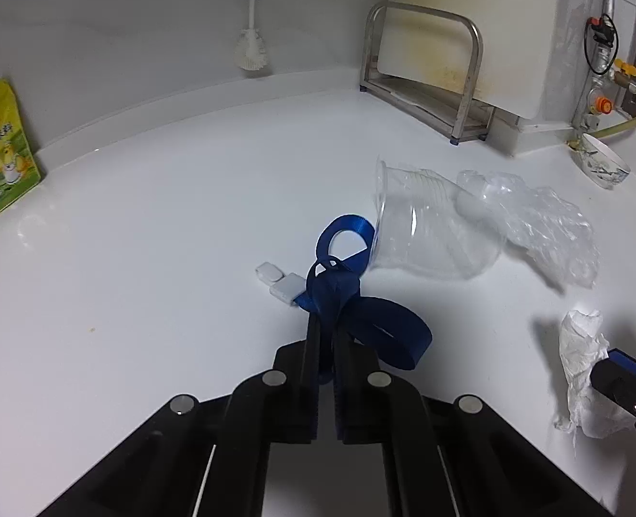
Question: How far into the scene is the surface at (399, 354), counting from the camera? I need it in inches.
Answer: Approximately 4.7 inches.

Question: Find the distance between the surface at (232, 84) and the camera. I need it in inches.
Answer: That's 14.1 inches.

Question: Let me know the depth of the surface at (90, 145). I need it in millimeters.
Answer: Its depth is about 300 millimeters.

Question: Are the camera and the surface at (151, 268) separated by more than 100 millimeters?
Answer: yes

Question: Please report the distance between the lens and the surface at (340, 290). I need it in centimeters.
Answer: 12.7 centimeters from the camera.

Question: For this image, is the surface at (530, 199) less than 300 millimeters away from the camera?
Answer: yes

